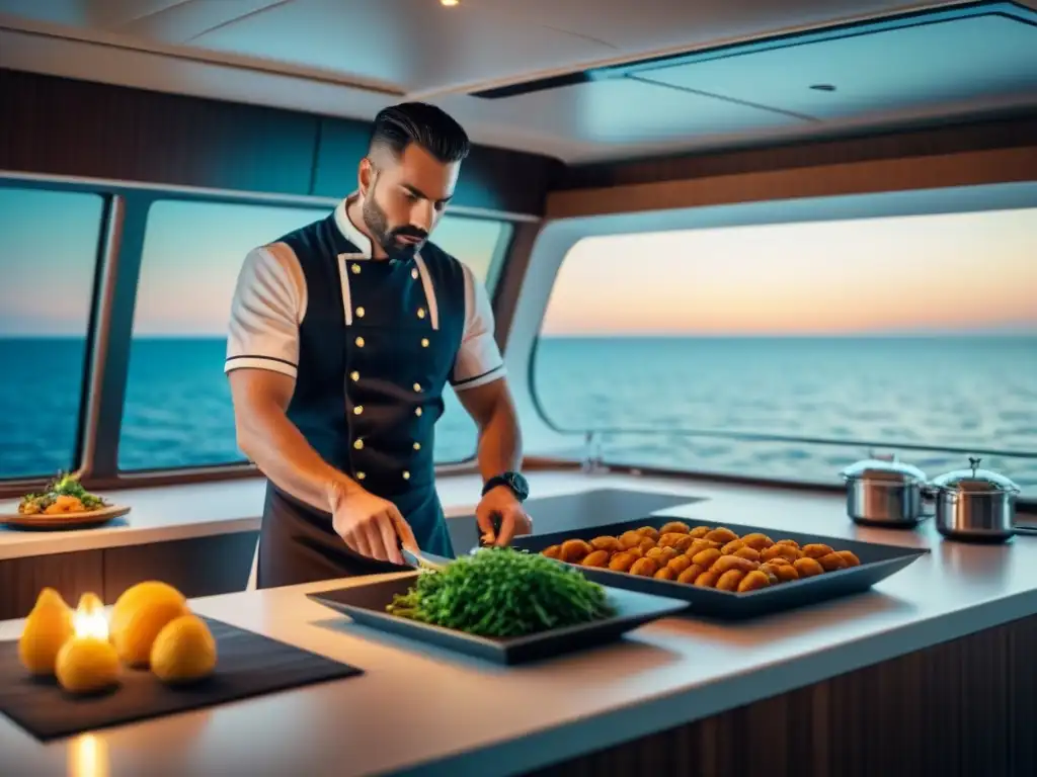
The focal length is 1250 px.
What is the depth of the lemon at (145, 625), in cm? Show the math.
Opposite edges: (174, 587), (120, 659)
True size ≈ 11.9 cm
Size in pixels = √((174 - 120)² + (659 - 587)²) = 90 px
Distance = focal length × true size / size in pixels = 1250 × 11.9 / 90 = 165.3 cm
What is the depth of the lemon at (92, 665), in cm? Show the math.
Opposite edges: (55, 664), (120, 664)
True size ≈ 7.9 cm
Size in pixels = 120 - 55 = 65 px
Distance = focal length × true size / size in pixels = 1250 × 7.9 / 65 = 151.9 cm
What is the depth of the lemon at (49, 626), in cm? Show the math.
Opposite edges: (61, 596), (27, 671)
True size ≈ 10.5 cm
Size in pixels = √((61 - 27)² + (671 - 596)²) = 82 px
Distance = focal length × true size / size in pixels = 1250 × 10.5 / 82 = 160.1 cm
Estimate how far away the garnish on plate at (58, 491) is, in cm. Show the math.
Opposite edges: (18, 510), (105, 501)
True size ≈ 24.0 cm
Size in pixels = √((105 - 18)² + (510 - 501)²) = 87 px
Distance = focal length × true size / size in pixels = 1250 × 24.0 / 87 = 344.8 cm
